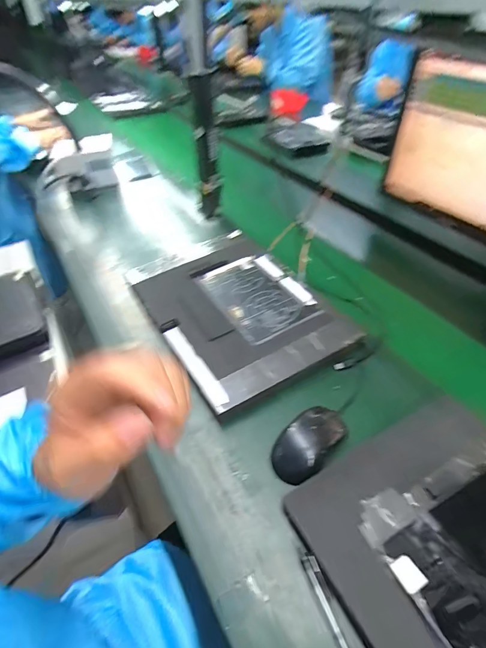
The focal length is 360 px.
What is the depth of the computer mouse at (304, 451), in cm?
45.6
